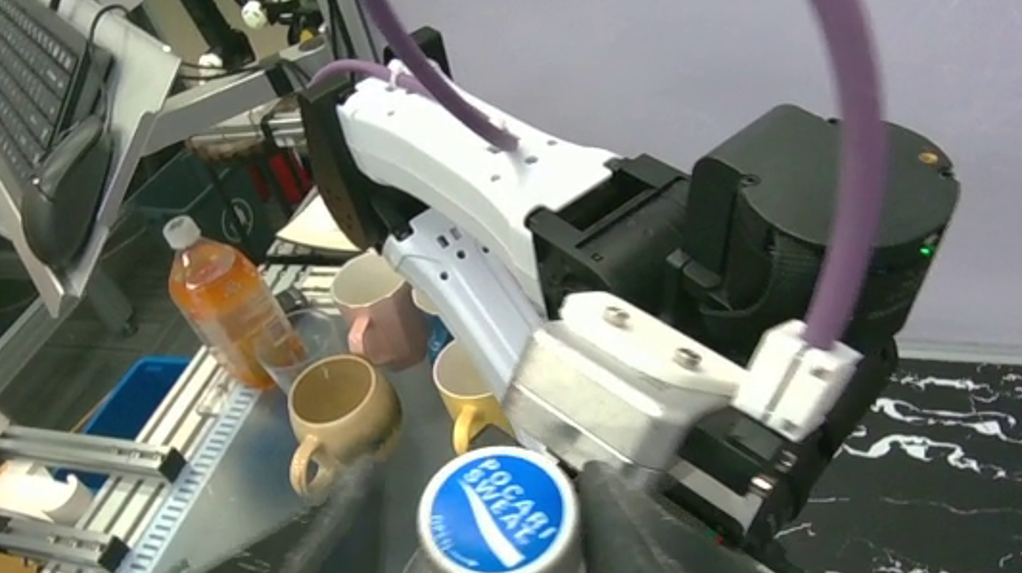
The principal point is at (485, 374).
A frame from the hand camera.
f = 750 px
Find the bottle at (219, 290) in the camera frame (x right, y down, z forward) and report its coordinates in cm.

-26.5, -8.4, 75.0

